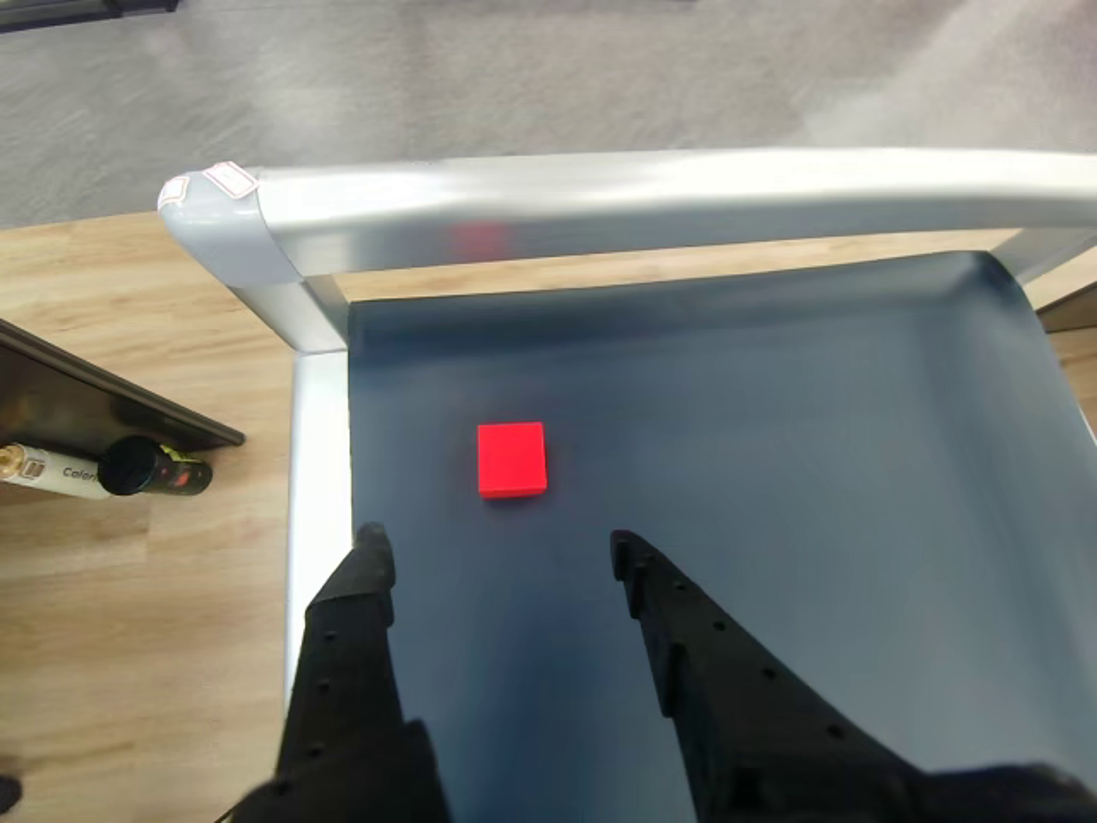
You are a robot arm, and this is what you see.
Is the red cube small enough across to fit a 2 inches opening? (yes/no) yes
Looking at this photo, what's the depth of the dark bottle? 30.0 inches
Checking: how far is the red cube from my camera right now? 7.5 inches
